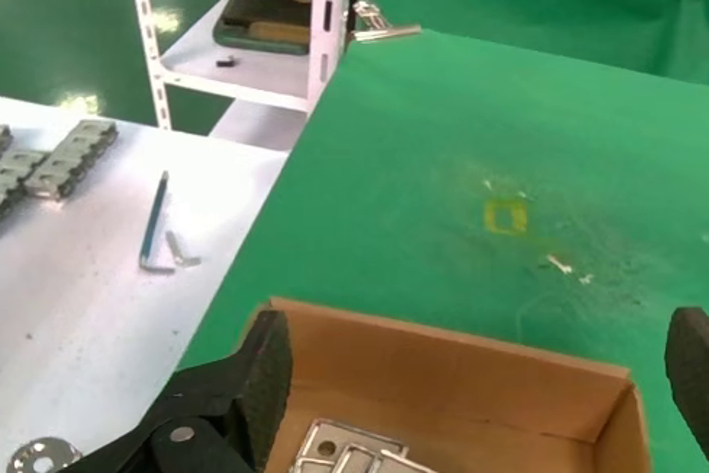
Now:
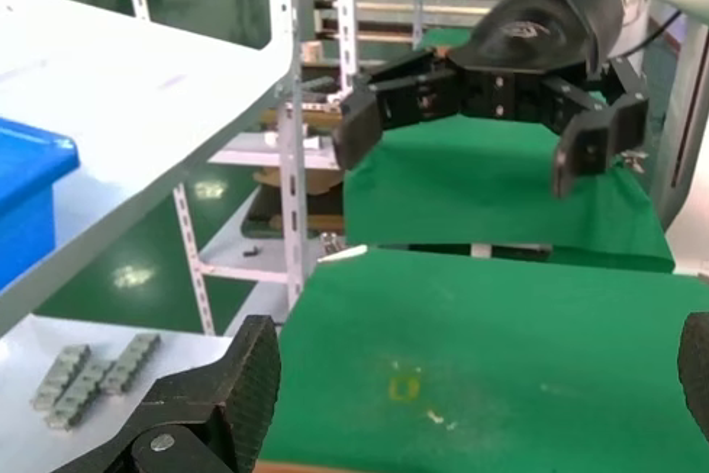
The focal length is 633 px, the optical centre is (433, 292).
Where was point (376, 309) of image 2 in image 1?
[447, 106]
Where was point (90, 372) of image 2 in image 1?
[11, 163]
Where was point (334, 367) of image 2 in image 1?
[397, 178]
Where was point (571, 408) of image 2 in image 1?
out of view
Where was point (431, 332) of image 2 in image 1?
[532, 146]
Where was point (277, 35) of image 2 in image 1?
out of view
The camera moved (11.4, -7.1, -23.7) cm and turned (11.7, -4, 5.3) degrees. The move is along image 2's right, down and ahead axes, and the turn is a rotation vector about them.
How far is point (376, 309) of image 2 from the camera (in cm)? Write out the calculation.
Same point in image 1: (447, 106)
Lens distortion: small
With the camera's turn undone = (447, 106) rotated by (-11.7, 4, -5.3) degrees = (479, 237)
Parallax in x = 479 - 376 = 103 px
Pixels from centre = 479 - 433 = 46 px
Depth = (focal length · move right - pixels from centre · move ahead) / parallax = (633 · 11.4 - 46 · (-23.7)) / 103 = (7216.2 - (-1090.2)) / 103 = 8306.4 / 103 = 80.6 cm
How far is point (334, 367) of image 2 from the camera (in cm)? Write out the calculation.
Same point in image 1: (397, 178)
Lens distortion: small
With the camera's turn undone = (397, 178) rotated by (-11.7, 4, -5.3) degrees = (437, 310)
Parallax in x = 437 - 334 = 103 px
Pixels from centre = 437 - 433 = 4 px
Depth = (focal length · move right - pixels from centre · move ahead) / parallax = (633 · 11.4 - 4 · (-23.7)) / 103 = (7216.2 - (-94.8)) / 103 = 7311 / 103 = 71.0 cm
